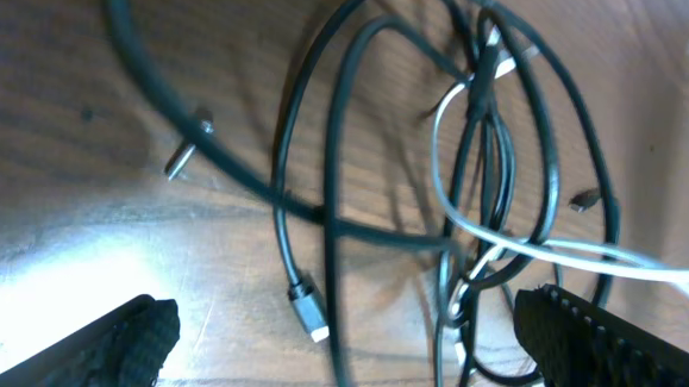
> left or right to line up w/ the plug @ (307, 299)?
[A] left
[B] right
A
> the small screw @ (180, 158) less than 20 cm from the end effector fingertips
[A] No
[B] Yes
B
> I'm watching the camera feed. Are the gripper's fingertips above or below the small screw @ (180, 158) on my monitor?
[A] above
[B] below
B
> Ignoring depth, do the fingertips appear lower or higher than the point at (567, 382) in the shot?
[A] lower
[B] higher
B
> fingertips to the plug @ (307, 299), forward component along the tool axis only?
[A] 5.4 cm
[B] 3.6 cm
A
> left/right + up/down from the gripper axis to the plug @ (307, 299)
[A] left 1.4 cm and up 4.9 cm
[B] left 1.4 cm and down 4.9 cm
B
